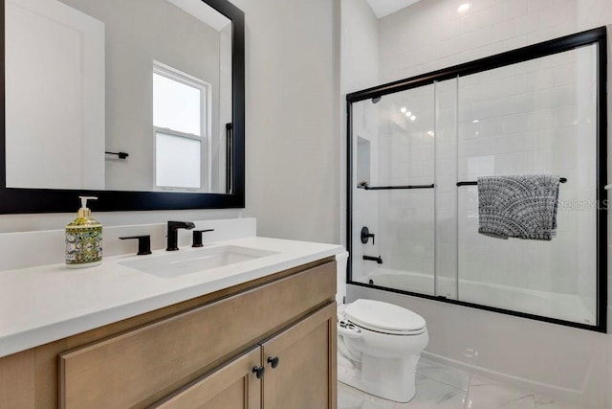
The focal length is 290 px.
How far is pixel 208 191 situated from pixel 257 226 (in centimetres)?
32

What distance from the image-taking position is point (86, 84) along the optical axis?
2.95 feet

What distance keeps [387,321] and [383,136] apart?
1650 millimetres

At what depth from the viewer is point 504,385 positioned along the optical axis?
5.40 feet

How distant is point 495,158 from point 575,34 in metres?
0.90

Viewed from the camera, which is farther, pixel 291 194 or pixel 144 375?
pixel 291 194

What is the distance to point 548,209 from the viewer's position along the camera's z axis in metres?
1.60

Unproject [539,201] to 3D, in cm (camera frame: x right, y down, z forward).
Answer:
(130, -2, 162)

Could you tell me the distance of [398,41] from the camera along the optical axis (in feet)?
8.96

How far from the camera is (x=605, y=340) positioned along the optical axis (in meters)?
1.43

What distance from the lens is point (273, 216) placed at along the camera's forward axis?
5.06 ft

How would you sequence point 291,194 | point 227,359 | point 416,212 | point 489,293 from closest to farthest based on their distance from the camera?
point 227,359 < point 291,194 < point 489,293 < point 416,212

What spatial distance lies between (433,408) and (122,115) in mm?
1846

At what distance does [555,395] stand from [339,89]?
7.22ft

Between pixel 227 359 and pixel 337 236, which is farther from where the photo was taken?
pixel 337 236

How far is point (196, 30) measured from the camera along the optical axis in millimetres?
1218

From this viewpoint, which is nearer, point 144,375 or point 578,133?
point 144,375

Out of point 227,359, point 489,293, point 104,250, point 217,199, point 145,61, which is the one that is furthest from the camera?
point 489,293

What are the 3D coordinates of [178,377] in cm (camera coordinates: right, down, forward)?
(-24, 33, 55)

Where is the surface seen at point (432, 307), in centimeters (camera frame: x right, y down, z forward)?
(84, 68, 193)

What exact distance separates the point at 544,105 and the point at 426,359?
194 centimetres

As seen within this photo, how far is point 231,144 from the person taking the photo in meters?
1.32

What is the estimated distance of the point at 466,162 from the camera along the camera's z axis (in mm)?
2279
